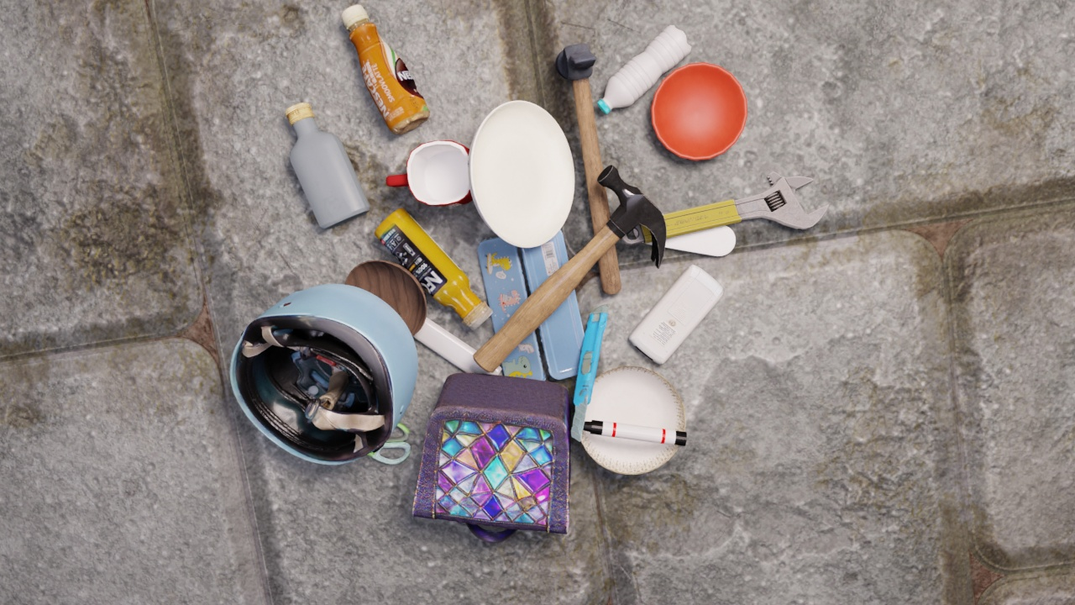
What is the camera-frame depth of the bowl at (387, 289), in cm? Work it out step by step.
Opposite edges: (353, 268), (424, 323)
Real size across the view ≈ 12.1 cm
Size in the image = √((424 - 353)² + (323 - 268)²) = 90 px
Focal length ≈ 770 px
Depth = focal length × real size / size in the image = 770 × 12.1 / 90 = 103.5 cm
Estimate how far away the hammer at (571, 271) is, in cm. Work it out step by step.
Opposite edges: (618, 172), (481, 369)
Real size across the view ≈ 30.8 cm
Size in the image = √((618 - 481)² + (369 - 172)²) = 240 px
Depth = focal length × real size / size in the image = 770 × 30.8 / 240 = 98.8 cm
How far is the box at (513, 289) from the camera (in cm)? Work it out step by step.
Opposite edges: (498, 237), (527, 377)
Real size across the view ≈ 19.3 cm
Size in the image = √((527 - 498)² + (377 - 237)²) = 143 px
Depth = focal length × real size / size in the image = 770 × 19.3 / 143 = 103.9 cm
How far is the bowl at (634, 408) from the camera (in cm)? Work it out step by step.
Opposite edges: (632, 366), (632, 475)
Real size across the view ≈ 14.6 cm
Size in the image = 475 - 366 = 109 px
Depth = focal length × real size / size in the image = 770 × 14.6 / 109 = 103.1 cm
